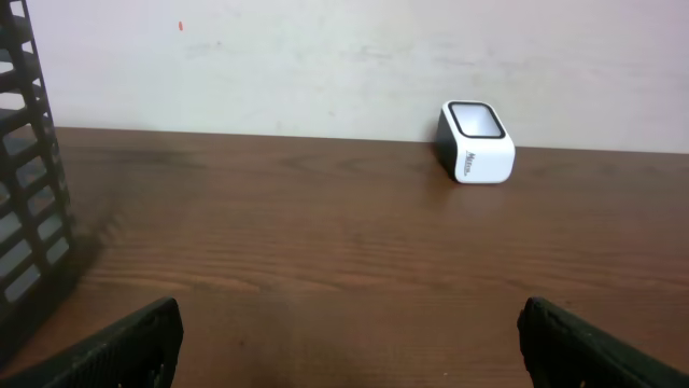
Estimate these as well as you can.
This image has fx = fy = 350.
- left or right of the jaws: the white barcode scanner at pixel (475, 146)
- Right
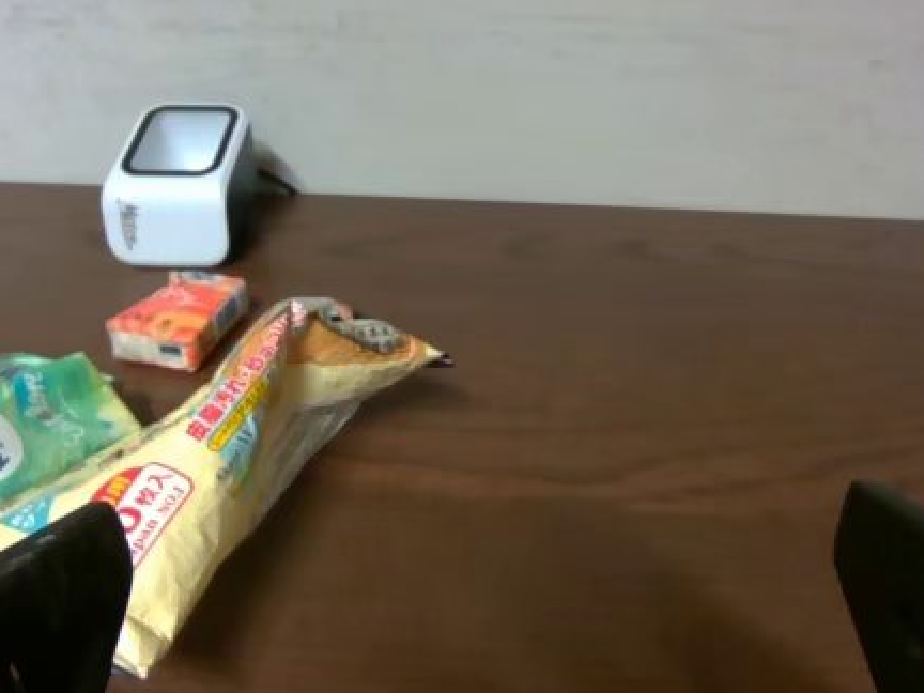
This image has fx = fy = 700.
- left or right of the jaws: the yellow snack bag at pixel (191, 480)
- Left
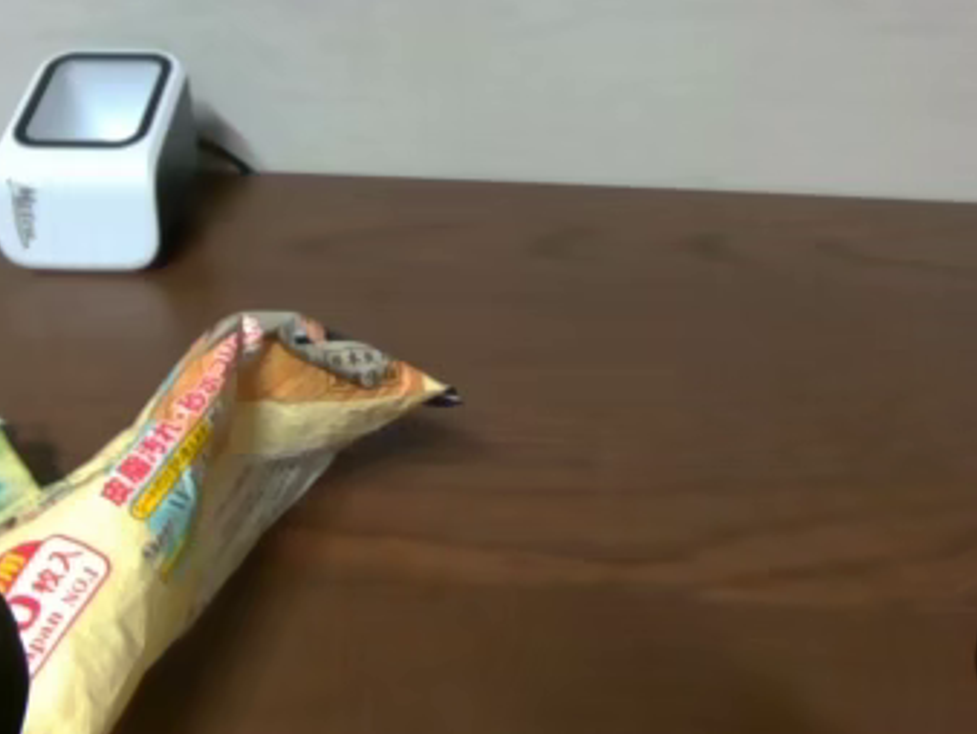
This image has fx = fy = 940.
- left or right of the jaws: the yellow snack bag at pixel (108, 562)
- Left
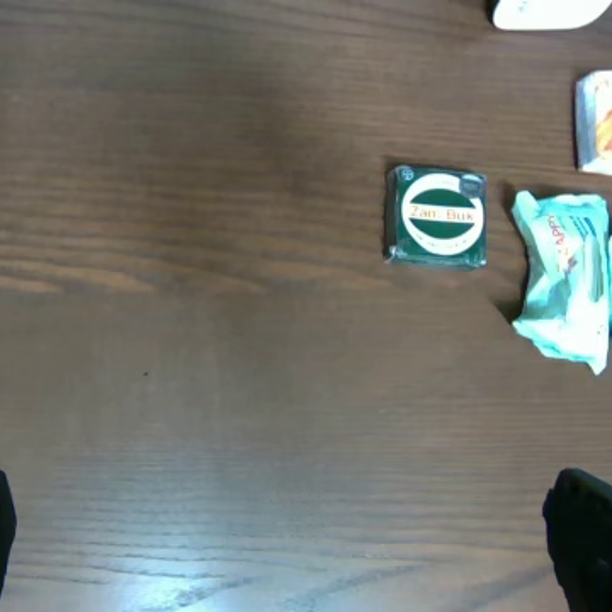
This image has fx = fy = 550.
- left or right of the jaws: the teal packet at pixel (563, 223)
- Right
